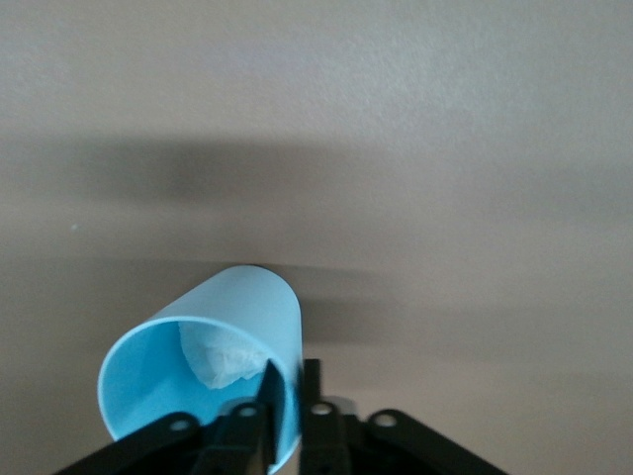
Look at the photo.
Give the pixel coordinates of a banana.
This photo doesn't show any banana.
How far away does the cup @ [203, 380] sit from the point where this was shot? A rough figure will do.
I'd say 20 centimetres.
